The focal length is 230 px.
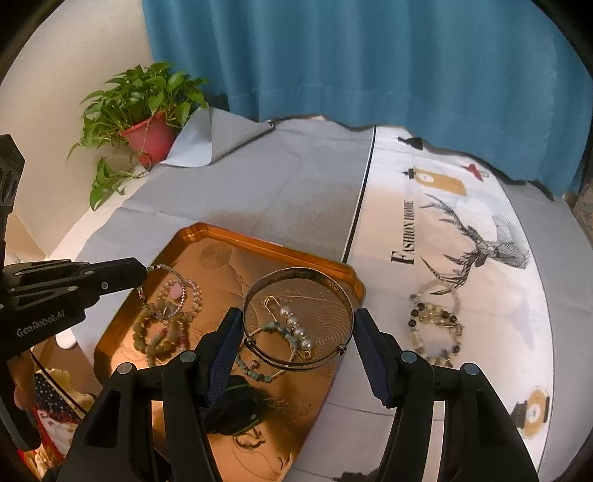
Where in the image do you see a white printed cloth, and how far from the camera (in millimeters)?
[463,230], 266 millimeters

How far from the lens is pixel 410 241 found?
262 mm

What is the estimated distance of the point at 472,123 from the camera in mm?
319

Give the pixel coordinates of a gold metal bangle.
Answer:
(298, 273)

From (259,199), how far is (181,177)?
0.229 m

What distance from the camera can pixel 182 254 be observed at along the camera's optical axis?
0.932ft

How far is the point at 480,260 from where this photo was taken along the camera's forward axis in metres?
0.229

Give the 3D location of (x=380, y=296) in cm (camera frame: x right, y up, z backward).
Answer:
(8.5, -4.7, -21.9)

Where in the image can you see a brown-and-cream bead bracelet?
(436,326)

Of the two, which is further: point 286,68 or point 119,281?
point 286,68

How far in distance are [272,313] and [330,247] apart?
10.5 centimetres

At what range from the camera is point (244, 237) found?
0.272 meters

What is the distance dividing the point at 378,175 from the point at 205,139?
16.91 inches

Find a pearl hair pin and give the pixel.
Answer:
(295, 326)

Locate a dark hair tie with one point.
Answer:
(237, 404)

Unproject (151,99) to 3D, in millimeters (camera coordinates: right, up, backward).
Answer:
(-291, 302, -309)

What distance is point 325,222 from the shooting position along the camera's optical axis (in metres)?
0.298

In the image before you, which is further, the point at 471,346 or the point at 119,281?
the point at 471,346

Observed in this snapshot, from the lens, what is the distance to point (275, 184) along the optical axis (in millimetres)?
369

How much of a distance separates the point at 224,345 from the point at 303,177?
1.096 ft

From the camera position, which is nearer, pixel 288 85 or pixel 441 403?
pixel 441 403

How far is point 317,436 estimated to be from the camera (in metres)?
0.139
